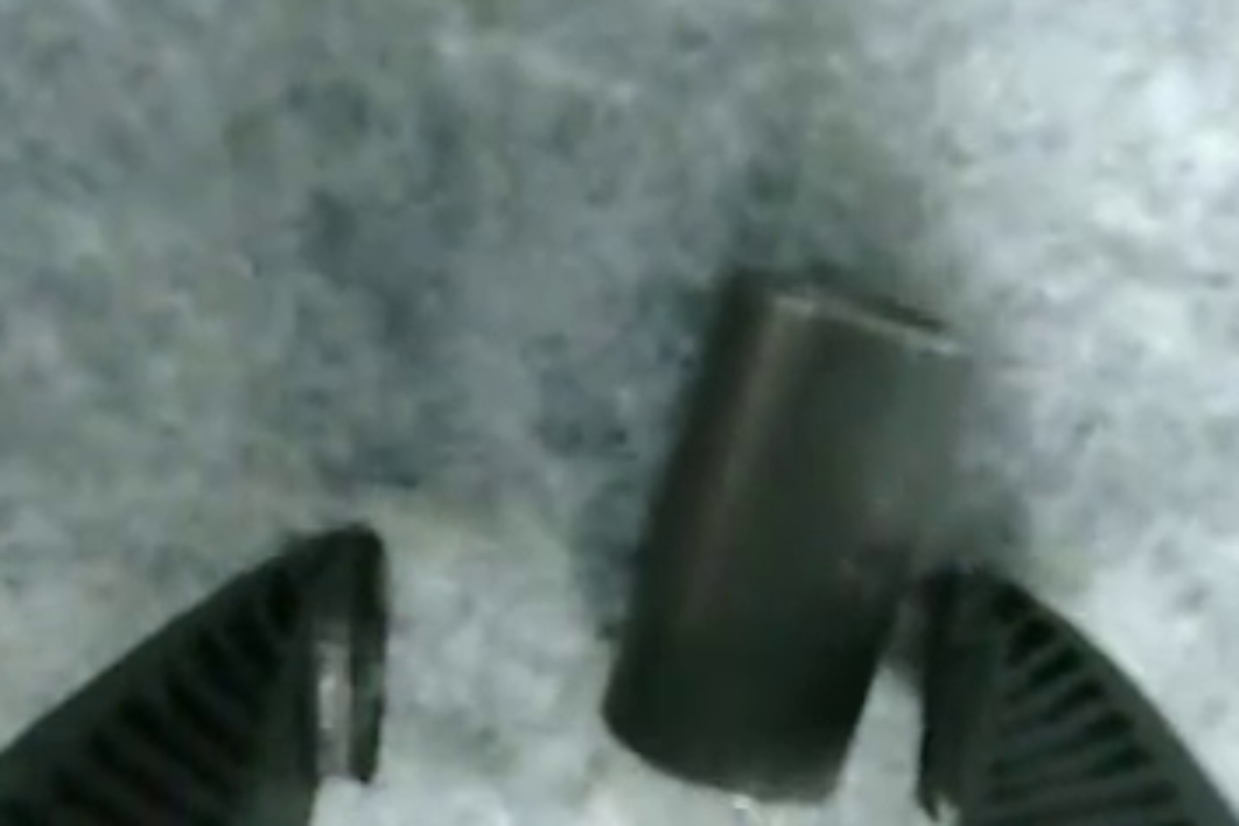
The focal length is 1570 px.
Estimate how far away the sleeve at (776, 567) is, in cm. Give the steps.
Actual size ≈ 3.4 cm
Endpoints: (706, 783), (864, 301)
Size in pixels = √((864 - 706)² + (783 - 301)²) = 507 px
Depth = focal length · actual size / size in pixels = 1570 · 3.4 / 507 = 10.5 cm
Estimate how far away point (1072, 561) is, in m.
0.109
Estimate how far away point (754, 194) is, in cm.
10.5
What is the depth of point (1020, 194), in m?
0.105
